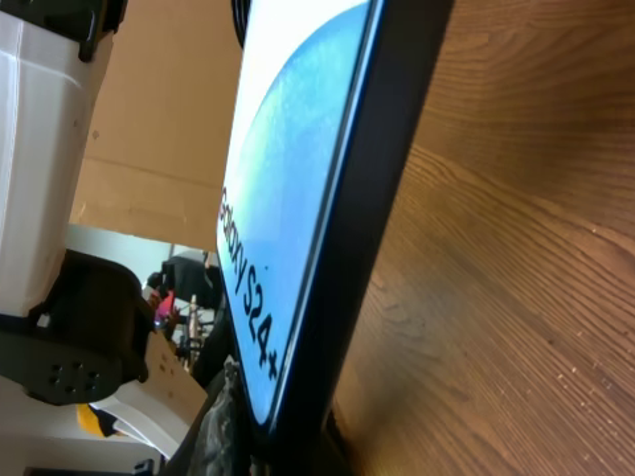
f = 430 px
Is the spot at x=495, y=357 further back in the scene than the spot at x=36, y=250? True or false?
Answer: true
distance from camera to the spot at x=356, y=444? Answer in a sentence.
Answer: Seen from the camera, the spot at x=356, y=444 lies at a depth of 0.500 m.
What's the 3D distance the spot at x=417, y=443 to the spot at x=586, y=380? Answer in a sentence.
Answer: The real-world distance between the spot at x=417, y=443 and the spot at x=586, y=380 is approximately 0.180 m.
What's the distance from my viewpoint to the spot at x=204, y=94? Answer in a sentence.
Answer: From where the picture was taken, the spot at x=204, y=94 is about 0.835 m away.
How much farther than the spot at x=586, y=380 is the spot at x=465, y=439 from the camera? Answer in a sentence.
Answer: The spot at x=465, y=439 is farther from the camera than the spot at x=586, y=380 by 0.078 m.
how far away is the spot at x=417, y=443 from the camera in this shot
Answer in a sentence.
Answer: The camera depth at the spot at x=417, y=443 is 0.401 m.
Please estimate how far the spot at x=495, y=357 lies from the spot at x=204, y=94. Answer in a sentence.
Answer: The segment joining the spot at x=495, y=357 and the spot at x=204, y=94 has a length of 0.719 m.
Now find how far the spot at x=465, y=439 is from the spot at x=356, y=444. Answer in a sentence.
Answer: In the real scene, the spot at x=356, y=444 and the spot at x=465, y=439 are separated by 0.186 m, point to point.
